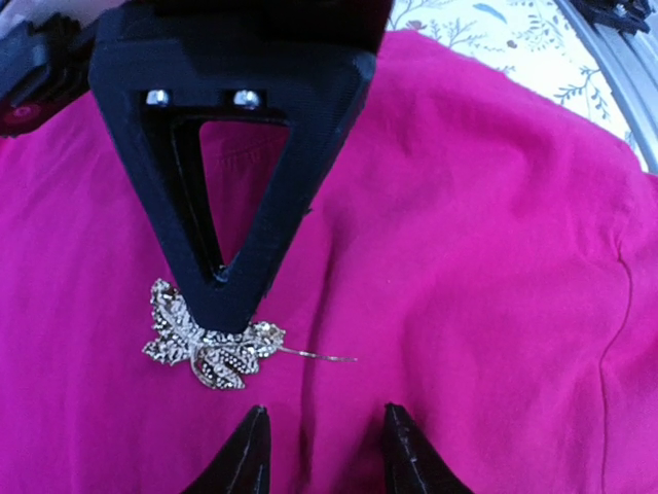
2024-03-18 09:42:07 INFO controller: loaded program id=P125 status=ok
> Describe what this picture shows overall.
A bright pink piece of fabric with folds and seams fills most of the view, and a sparkly silvery leaf-shaped ornament lies on it. A black, triangular gripper part reaches down over the ornament, and two dark pointed tips show at the bottom edge. At the top right there is a pale surface with a plant pattern.
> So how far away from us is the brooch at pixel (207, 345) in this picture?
4.2 inches
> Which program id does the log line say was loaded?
P125
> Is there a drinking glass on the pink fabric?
No, there is no drinking glass on it.
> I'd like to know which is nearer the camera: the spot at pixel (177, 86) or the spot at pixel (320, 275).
The spot at pixel (177, 86)
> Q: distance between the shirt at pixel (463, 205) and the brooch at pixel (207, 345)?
3.9 inches
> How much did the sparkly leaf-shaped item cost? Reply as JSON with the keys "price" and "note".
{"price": null, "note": "The photo doesn't show what it cost, so I can't tell."}
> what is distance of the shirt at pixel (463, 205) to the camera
4.5 inches
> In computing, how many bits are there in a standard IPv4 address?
32 bits
